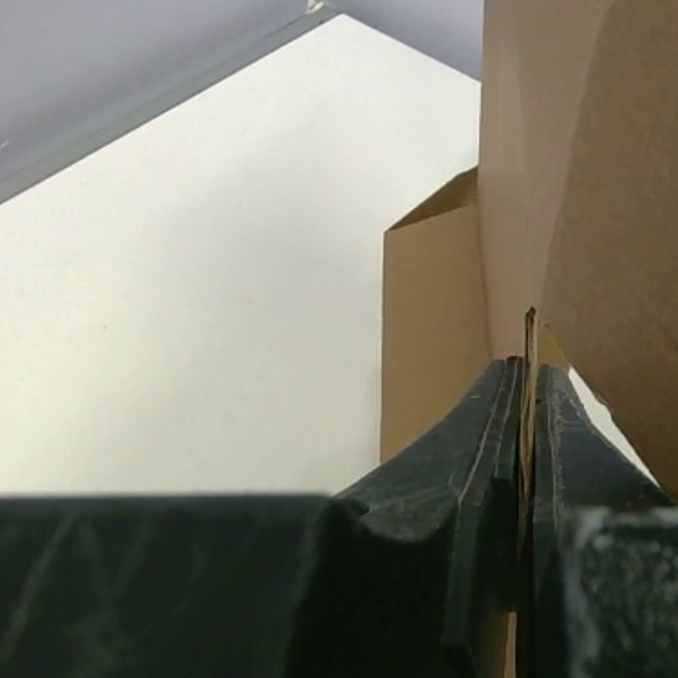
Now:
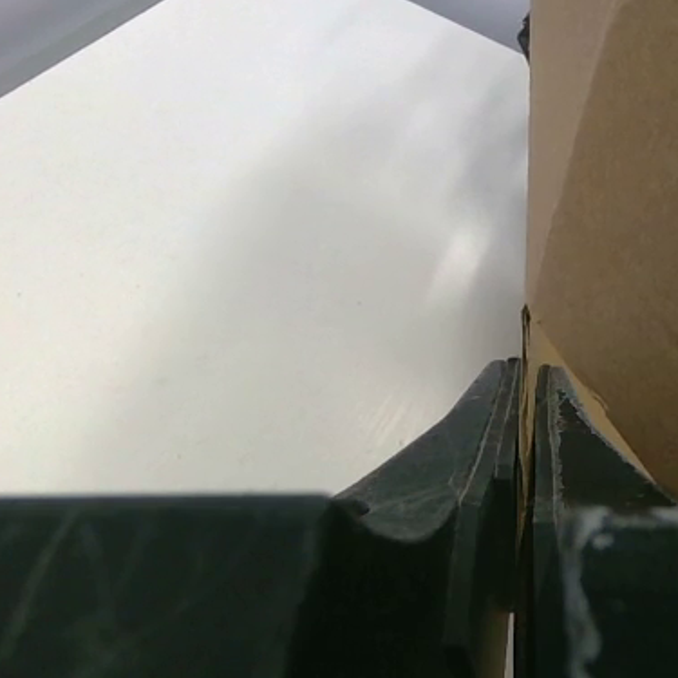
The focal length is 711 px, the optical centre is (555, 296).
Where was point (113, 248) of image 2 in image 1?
[188, 291]
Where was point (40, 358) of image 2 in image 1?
[118, 389]
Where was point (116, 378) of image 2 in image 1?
[185, 412]
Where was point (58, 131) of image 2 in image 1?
[145, 182]
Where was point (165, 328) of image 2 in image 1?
[231, 367]
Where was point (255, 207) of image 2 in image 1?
[318, 258]
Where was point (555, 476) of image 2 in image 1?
on the gripper
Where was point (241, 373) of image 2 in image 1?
[299, 413]
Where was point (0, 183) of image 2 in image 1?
[92, 227]
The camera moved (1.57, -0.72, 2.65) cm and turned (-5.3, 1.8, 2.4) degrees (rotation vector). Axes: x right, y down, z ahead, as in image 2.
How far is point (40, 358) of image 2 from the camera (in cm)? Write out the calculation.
In image 1: (118, 389)
Lens distortion: too large to triangulate
Estimated depth ≈ 42.6 cm
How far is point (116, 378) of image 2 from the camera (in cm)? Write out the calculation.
In image 1: (185, 412)
Lens distortion: small
Corrected for the turn = (185, 412) rotated by (5.3, -1.8, -2.4) degrees = (165, 363)
Parallax in x = 165 − 116 = 49 px
Pixels from centre = 165 − 555 = -390 px
Depth = (focal length × move right − pixels from centre × move ahead) / parallax = (711 × 1.57 − (-390) × 2.65) / 49 = (1116.27 − (-1033.5)) / 49 = 2149.77 / 49 = 43.9 cm
